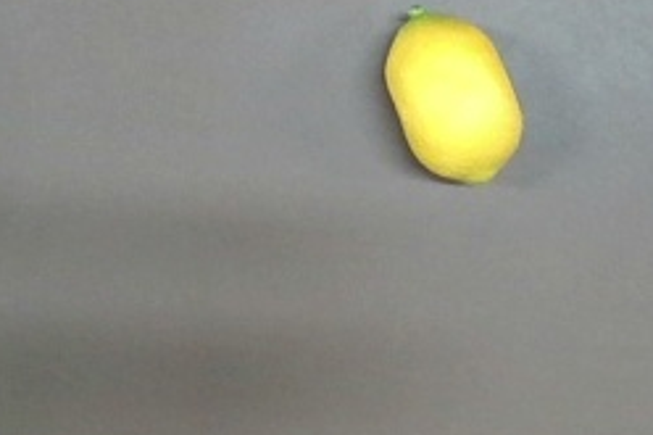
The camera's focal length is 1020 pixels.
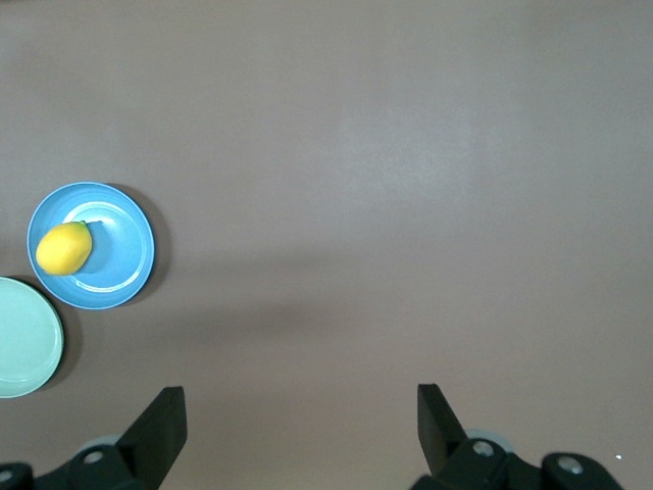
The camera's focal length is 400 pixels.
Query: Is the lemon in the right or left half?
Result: left
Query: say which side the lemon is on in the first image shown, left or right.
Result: right
